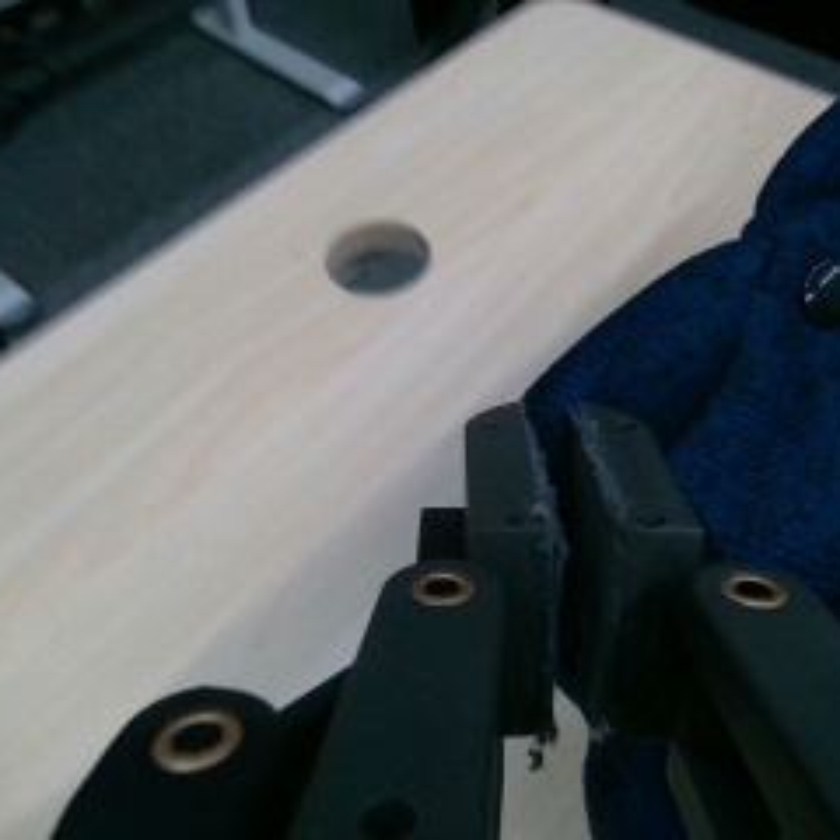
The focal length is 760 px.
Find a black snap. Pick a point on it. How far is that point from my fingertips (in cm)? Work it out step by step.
Where the fingertips would meet: pixel (547, 470), depth ≈ 11.4 cm
Black snap: pixel (831, 288), depth ≈ 11.6 cm
Forward = object depth − fingertip depth = 11.6 − 11.4 = 0.2 cm
Right of the fingertips ≈ 4.4 cm
Down from the fingertips ≈ -2.8 cm
Distance = √(forward² + right² + down²) = √(0.2² + 4.4² + (-2.8)²) = 5.2 cm
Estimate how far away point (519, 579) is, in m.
0.079
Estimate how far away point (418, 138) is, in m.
0.412
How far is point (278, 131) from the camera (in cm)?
155.9
